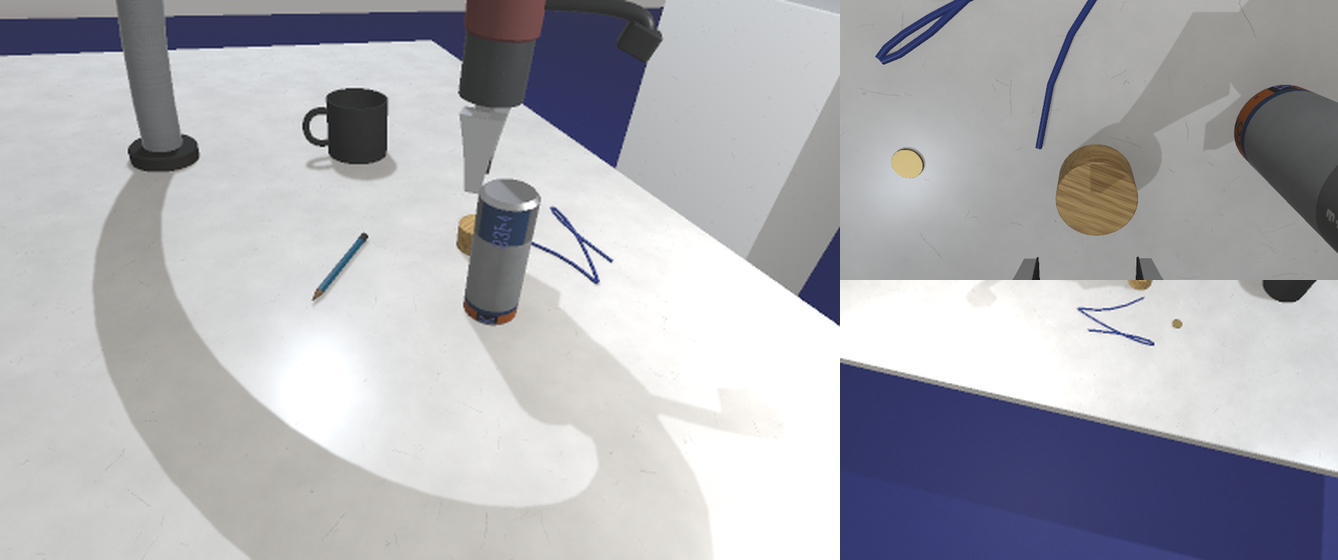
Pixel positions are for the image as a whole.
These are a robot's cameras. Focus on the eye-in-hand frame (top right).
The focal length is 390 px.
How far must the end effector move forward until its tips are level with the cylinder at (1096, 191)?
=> approximately 4.9 cm
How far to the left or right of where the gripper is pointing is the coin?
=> 11.3 cm left
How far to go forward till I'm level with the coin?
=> approximately 7.7 cm
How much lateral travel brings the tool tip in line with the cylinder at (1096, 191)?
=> 0.5 cm right
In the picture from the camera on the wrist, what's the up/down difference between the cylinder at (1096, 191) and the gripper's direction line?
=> 1.8 cm up
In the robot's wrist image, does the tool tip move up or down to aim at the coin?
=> up
